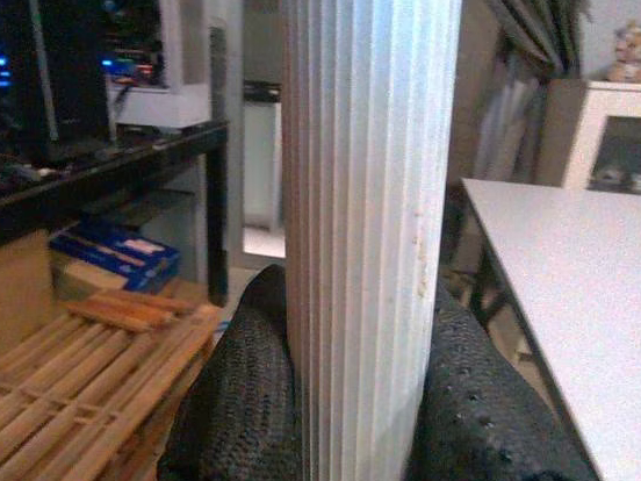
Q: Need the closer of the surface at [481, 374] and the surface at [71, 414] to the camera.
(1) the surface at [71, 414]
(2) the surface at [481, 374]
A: 2
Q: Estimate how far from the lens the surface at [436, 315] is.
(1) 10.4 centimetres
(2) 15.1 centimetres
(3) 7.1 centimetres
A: 3
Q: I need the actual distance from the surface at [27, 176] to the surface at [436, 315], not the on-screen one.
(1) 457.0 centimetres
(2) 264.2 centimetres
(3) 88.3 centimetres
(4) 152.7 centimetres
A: 3
